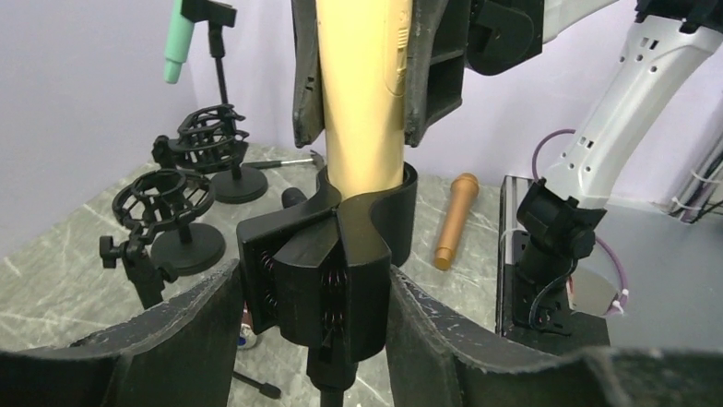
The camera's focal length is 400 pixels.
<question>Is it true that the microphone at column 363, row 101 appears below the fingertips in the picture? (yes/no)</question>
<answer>no</answer>
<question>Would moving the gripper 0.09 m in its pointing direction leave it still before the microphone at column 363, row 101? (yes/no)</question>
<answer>no</answer>
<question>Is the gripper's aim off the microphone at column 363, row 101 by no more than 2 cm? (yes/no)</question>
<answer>no</answer>
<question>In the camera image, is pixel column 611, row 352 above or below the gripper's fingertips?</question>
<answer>below</answer>
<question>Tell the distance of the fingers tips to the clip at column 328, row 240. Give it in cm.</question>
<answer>about 2 cm</answer>
